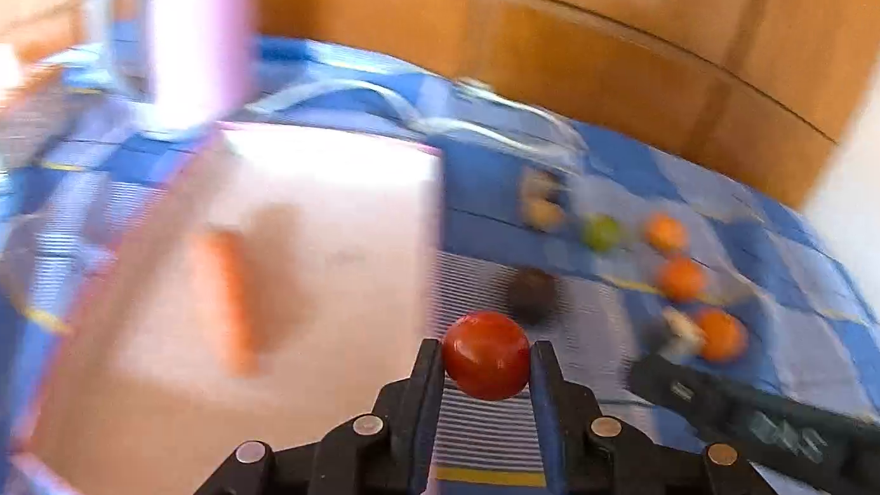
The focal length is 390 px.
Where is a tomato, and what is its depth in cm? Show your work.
Pixel: (486, 351)
Endpoints: (486, 311), (486, 400)
Size in the image = 400 - 311 = 89 px
Physical size: about 2.8 cm
Depth = focal length * physical size / size in the image = 390 * 2.8 / 89 = 12.3 cm
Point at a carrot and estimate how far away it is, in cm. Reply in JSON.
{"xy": [218, 251], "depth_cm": 17.1}
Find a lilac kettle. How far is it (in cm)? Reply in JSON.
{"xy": [182, 68], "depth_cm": 24.7}
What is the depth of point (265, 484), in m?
0.058
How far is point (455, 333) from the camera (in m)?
0.118
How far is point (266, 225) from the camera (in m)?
0.233
